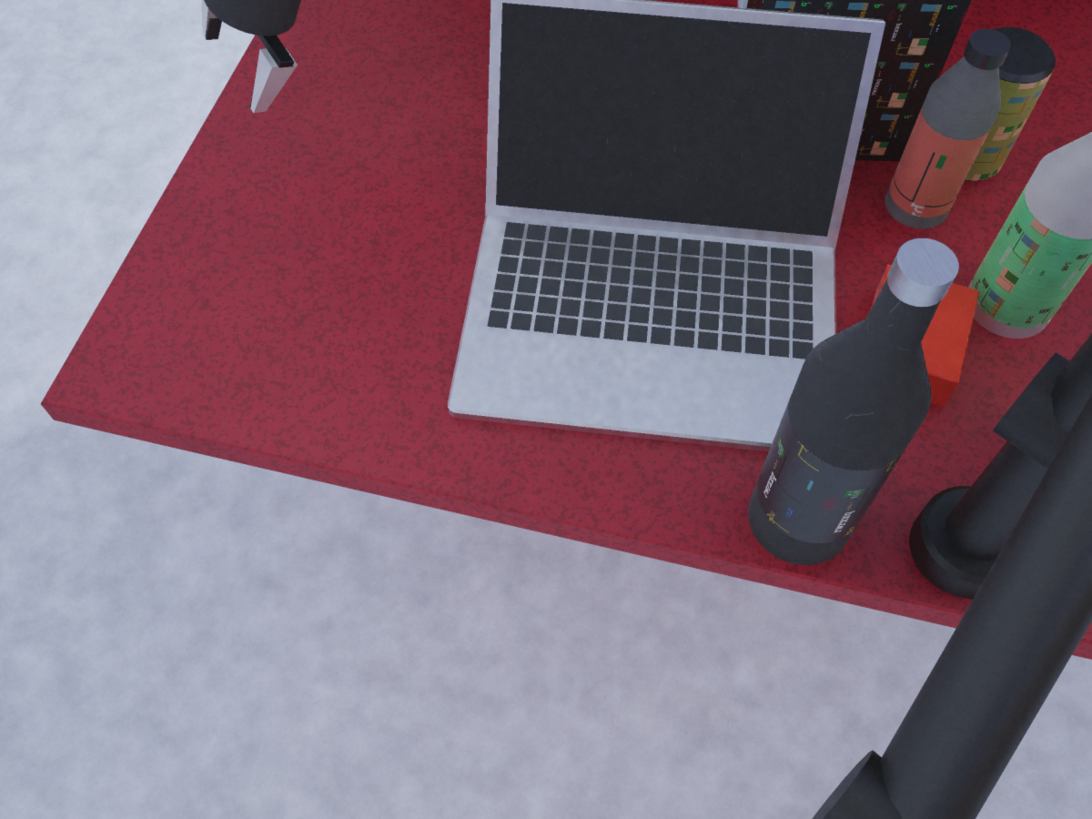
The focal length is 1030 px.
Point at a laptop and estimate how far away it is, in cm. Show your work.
Location: (660, 215)
Endpoints: (486, 199), (837, 237)
Apparent size = sqrt((837 - 486)^2 + (237 - 199)^2) = 353 px
Physical size: about 30.2 cm
Distance from the camera = focal length * physical size / apparent size = 1030 * 30.2 / 353 = 88.1 cm
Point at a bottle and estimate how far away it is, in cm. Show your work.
Location: (852, 415)
Endpoints: (803, 365), (913, 434)
Apparent size = sqrt((913 - 803)^2 + (434 - 365)^2) = 130 px
Physical size: about 7.3 cm
Distance from the camera = focal length * physical size / apparent size = 1030 * 7.3 / 130 = 57.8 cm
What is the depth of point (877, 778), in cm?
44.6
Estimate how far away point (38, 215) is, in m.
2.045
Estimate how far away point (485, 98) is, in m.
0.993
